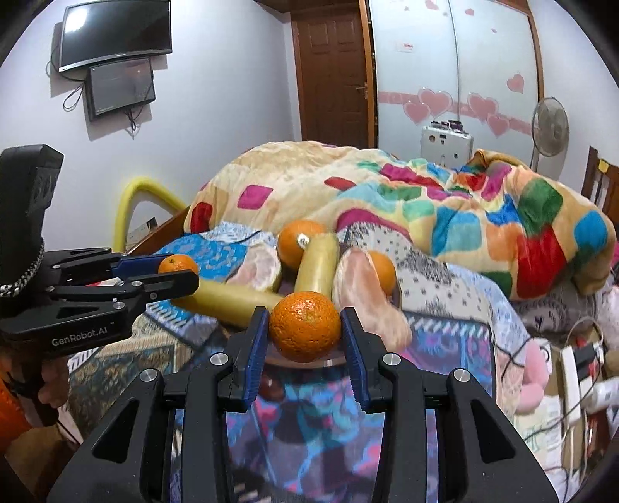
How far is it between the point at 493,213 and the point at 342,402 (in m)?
0.60

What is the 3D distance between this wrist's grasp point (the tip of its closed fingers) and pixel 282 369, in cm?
8.5

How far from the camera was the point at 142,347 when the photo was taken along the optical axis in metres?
0.21

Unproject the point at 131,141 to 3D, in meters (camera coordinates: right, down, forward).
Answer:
(-0.916, -0.621, 0.929)

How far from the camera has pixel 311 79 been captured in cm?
210.7

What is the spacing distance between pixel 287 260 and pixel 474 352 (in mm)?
225

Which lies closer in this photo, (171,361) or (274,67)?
(171,361)

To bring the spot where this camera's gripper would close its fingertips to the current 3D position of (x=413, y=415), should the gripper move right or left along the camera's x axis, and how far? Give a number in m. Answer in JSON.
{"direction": "right", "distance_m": 0.029}

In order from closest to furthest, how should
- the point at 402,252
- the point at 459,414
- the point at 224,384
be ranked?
1. the point at 459,414
2. the point at 224,384
3. the point at 402,252

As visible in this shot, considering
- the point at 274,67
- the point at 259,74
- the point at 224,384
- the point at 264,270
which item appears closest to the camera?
the point at 224,384

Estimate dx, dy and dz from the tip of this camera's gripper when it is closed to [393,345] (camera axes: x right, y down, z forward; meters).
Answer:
(0.065, 0.028, 0.028)

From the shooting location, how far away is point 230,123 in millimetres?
1614

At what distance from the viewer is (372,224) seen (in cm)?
40.9

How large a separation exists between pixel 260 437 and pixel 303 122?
287.0cm

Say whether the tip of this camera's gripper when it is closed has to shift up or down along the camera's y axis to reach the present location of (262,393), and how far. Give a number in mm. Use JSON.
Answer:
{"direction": "down", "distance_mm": 71}

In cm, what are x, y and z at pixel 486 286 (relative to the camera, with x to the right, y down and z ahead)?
(34.5, 5.5, 35.0)

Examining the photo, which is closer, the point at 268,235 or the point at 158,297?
the point at 158,297

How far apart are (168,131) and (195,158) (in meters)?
0.29

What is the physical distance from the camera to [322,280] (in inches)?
8.00

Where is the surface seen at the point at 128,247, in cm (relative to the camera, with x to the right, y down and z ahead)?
(-96.3, -5.3, 106.7)

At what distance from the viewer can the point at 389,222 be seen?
429 mm

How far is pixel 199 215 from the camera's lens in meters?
0.70

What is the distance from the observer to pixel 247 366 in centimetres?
7.4

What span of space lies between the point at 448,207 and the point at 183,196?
1.46 meters

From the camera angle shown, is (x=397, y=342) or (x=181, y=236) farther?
(x=181, y=236)

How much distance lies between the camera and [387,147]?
5.736ft

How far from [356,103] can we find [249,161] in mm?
2002
